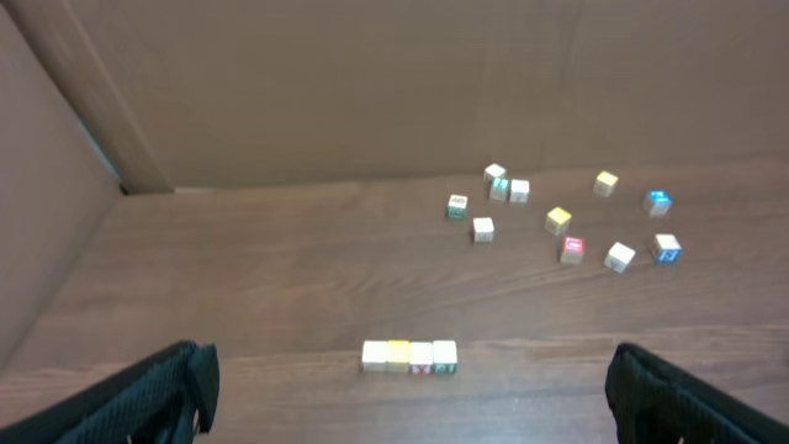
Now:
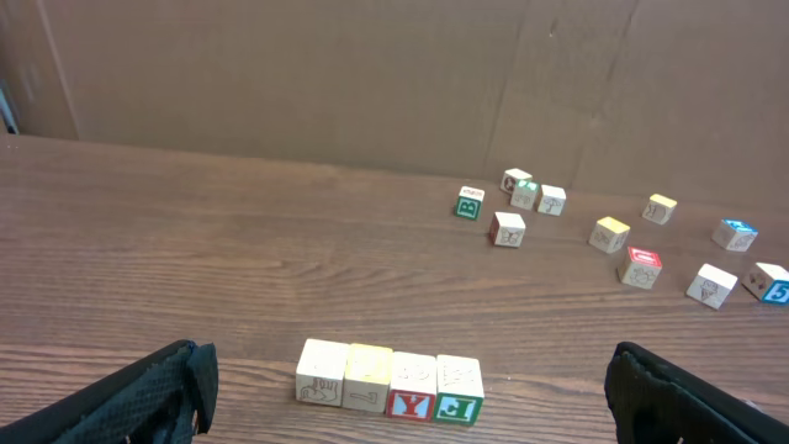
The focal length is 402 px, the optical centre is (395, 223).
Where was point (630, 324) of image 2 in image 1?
[559, 295]
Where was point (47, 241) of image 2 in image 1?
[197, 289]
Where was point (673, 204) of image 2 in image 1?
[614, 180]
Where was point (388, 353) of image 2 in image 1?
[407, 344]
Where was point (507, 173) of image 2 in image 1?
[486, 171]
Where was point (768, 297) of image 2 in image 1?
[661, 258]
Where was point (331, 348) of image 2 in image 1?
[377, 345]
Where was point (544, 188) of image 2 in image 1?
[513, 184]
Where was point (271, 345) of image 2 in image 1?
[344, 342]
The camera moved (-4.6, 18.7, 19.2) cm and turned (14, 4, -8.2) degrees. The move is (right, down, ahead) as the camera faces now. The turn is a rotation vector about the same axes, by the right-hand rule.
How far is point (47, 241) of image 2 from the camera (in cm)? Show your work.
Match in image 1: (197, 289)
Lens distortion: small
Corrected for the turn = (197, 289) rotated by (-14, -4, 8.2) degrees = (130, 366)
Disparity in y = 366 - 241 = 125 px
Pixels from centre = 366 - 223 = 143 px
Depth = (focal length * move down - pixels from centre * move ahead) / disparity = (402 * 18.7 - 143 * 19.2) / 125 = (7517.4 - 2745.6) / 125 = 4771.8 / 125 = 38.2 cm
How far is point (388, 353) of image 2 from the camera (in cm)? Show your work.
Match in image 1: (407, 344)
Lens distortion: small
Corrected for the turn = (407, 344) rotated by (-14, -4, 8.2) degrees = (352, 461)
Disparity in y = 461 - 353 = 108 px
Pixels from centre = 461 - 223 = 238 px
Depth = (focal length * move down - pixels from centre * move ahead) / disparity = (402 * 18.7 - 238 * 19.2) / 108 = (7517.4 - 4569.6) / 108 = 2947.8 / 108 = 27.3 cm
